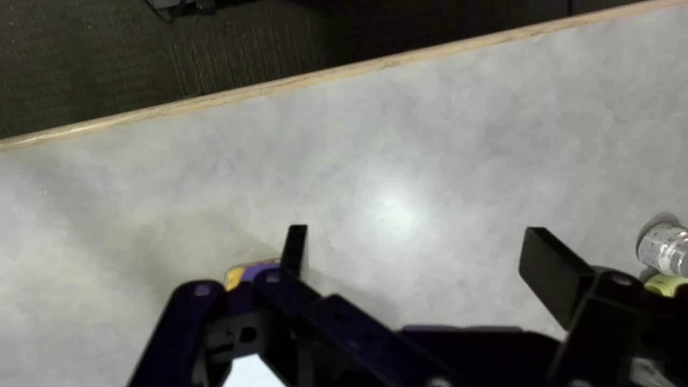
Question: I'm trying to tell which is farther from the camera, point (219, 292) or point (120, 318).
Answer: point (120, 318)

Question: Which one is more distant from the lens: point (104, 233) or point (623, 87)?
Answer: point (623, 87)

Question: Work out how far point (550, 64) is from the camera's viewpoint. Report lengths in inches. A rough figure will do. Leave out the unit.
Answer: 21

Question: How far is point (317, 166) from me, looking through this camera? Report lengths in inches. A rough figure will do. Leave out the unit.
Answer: 20

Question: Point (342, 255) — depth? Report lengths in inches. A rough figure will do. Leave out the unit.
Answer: 21

